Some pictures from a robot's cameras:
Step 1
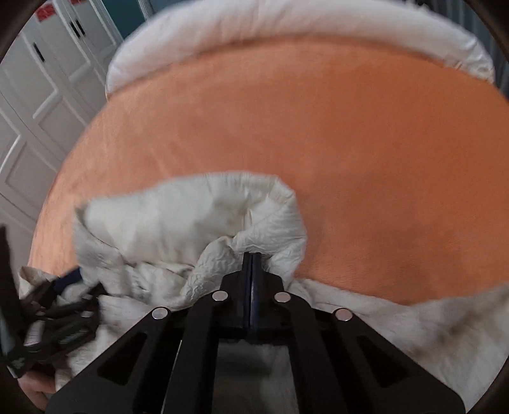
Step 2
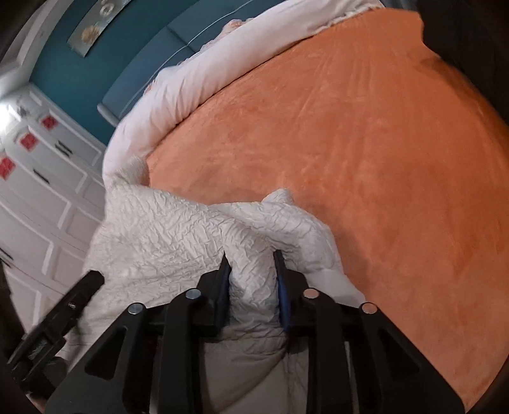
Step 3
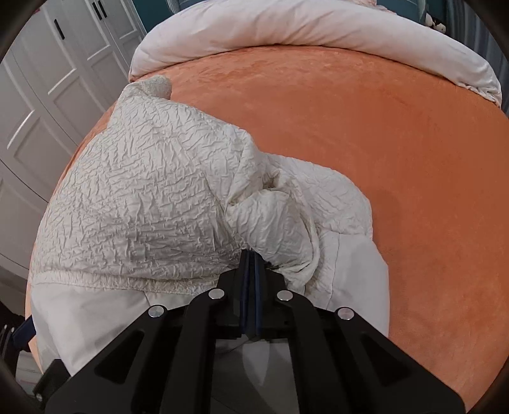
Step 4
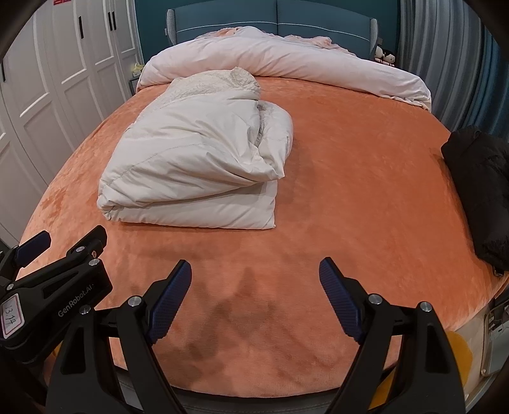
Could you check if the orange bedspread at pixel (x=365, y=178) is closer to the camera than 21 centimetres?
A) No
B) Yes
A
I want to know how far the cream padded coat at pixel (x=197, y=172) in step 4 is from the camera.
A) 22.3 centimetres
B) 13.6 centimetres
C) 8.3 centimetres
A
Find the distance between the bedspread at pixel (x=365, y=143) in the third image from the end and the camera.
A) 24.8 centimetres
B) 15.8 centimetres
B
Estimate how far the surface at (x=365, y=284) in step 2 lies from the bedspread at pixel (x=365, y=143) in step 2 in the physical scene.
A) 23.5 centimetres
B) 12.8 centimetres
B
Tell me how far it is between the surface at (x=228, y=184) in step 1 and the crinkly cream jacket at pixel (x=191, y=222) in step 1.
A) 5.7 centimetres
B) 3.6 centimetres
B
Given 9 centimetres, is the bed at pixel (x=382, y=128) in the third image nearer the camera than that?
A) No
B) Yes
A
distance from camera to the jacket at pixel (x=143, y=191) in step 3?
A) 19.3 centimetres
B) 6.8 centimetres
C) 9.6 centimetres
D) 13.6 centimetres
C
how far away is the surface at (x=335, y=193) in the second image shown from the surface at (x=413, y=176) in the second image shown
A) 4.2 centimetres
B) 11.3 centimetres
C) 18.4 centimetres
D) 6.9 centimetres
D
